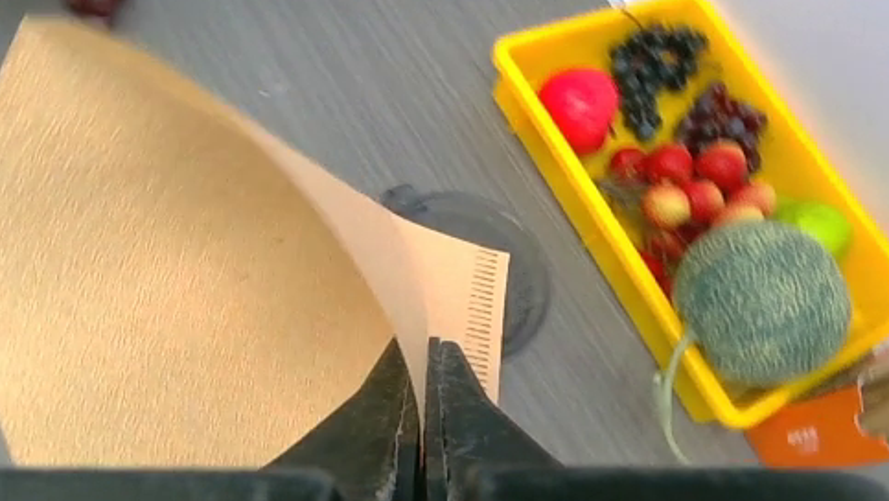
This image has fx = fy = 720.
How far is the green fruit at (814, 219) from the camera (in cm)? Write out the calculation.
True span ≈ 6.0 cm
Edges: (788, 202), (848, 241)
Span in the image = √((848 − 788)² + (241 − 202)²) = 72 px
Distance = focal length × true span ÷ span in the image = 720 × 6.0 ÷ 72 = 60.0 cm
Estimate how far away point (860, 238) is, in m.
0.63
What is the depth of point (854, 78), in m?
0.61
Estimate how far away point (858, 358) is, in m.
0.57
